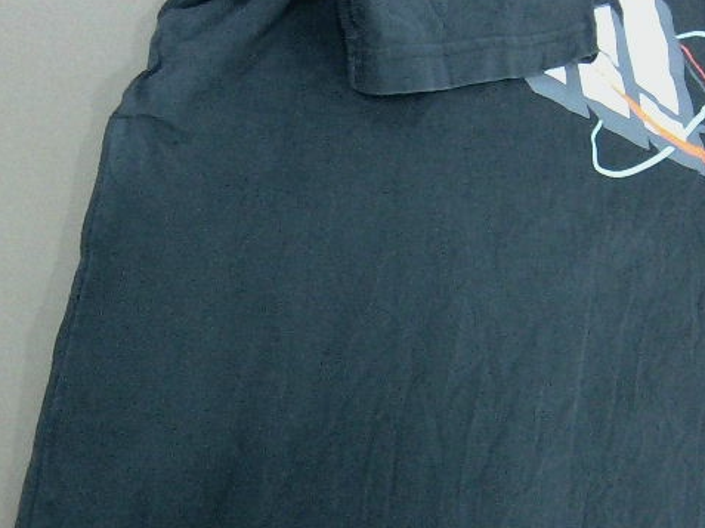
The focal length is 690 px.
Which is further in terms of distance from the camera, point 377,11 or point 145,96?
point 377,11

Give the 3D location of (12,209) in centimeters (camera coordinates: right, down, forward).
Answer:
(-14.0, -2.3, 28.1)

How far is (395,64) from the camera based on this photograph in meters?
0.357

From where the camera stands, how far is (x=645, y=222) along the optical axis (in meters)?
0.435

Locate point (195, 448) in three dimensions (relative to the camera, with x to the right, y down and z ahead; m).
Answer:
(-0.065, 0.077, 0.281)

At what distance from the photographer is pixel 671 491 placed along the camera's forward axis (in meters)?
0.402

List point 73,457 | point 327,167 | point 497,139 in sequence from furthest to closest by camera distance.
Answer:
point 497,139 > point 327,167 > point 73,457

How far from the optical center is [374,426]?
32.5 centimetres

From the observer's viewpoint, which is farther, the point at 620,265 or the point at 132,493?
the point at 620,265

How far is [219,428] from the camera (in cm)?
28.9

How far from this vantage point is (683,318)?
43.5 centimetres

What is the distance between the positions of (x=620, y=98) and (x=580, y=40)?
1.88 inches

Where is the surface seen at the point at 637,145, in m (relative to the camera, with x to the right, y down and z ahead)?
(0.182, -0.075, 0.448)

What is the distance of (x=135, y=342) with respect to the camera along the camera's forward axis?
28.2cm

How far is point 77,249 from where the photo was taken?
0.289 meters

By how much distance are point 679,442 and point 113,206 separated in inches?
13.63

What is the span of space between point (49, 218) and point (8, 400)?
3.02 inches

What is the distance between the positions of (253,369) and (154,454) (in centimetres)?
5.7

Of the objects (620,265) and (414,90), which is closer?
(414,90)

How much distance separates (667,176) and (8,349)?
39.9cm

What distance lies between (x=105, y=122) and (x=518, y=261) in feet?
0.735

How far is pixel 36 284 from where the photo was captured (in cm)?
27.8

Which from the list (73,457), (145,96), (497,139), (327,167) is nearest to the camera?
(73,457)
